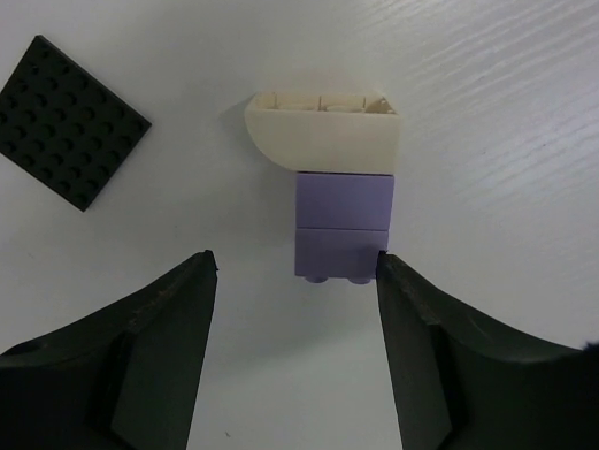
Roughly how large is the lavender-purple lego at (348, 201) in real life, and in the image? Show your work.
Actual span ≈ 3.0 cm
Opposite edges: (297, 200), (391, 203)
Span in the image = √((391 - 297)² + (203 - 200)²) = 94 px
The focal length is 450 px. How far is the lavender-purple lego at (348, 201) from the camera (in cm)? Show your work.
Depth = focal length · actual span / span in the image = 450 · 3.0 / 94 = 14.4 cm
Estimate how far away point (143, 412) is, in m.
0.086
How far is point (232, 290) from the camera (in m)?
0.197
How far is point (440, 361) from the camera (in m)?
0.074
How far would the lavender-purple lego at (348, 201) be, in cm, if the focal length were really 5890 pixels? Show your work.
Depth = focal length · actual span / span in the image = 5890 · 3.0 / 94 = 188.0 cm
